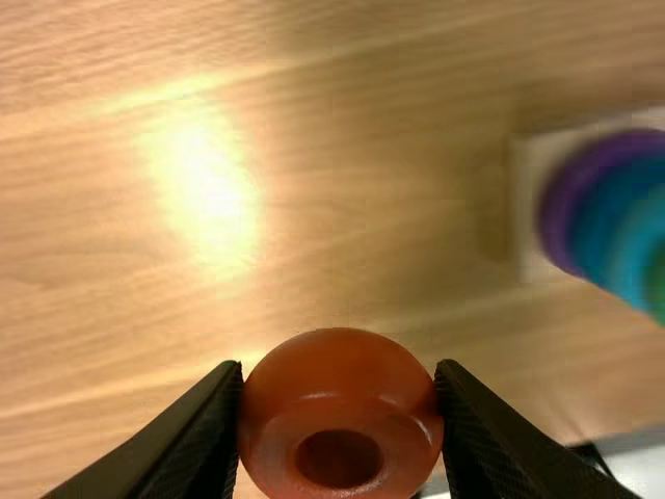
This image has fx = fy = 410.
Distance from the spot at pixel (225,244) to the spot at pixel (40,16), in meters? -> 0.123
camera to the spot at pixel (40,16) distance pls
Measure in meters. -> 0.161
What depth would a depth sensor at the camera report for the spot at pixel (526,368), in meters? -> 0.296
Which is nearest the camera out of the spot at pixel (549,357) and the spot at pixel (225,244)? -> spot at pixel (225,244)
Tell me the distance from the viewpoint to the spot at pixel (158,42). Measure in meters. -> 0.169
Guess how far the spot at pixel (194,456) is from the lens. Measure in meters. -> 0.066
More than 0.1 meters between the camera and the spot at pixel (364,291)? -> Yes
